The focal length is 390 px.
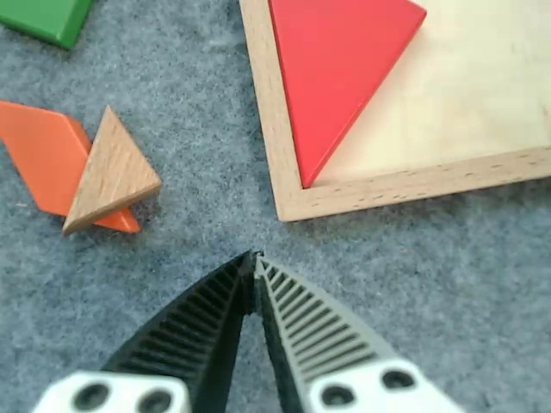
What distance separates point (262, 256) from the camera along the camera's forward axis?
0.422ft

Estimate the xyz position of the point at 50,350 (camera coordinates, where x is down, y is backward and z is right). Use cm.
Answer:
(5.3, -14.4, -8.3)

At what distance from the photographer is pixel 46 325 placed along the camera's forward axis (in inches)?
5.67

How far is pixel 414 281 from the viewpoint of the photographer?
0.127 metres

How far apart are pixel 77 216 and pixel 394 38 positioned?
11.3 centimetres

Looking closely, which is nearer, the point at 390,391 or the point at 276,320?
the point at 390,391

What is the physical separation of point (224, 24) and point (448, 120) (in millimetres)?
85

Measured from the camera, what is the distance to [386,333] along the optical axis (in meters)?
0.128

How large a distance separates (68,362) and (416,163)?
142mm

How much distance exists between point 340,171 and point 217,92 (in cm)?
5.3

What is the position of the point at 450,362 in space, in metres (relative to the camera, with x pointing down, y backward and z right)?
(0.049, -0.124, 0.056)

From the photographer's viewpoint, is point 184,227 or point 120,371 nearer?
point 120,371

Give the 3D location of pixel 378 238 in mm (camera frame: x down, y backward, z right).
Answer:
(10, -130, 35)

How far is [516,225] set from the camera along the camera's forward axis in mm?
124

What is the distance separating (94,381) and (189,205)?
7.5 centimetres

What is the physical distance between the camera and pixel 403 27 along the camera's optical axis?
4.82 inches

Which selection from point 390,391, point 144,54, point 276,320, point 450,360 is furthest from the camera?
point 144,54

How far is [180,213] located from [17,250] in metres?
0.065

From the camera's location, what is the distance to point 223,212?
0.137 m

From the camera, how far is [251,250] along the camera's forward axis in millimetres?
134

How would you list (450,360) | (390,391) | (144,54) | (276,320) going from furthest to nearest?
(144,54), (450,360), (276,320), (390,391)

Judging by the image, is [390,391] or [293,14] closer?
[390,391]

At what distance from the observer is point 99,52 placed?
0.147m
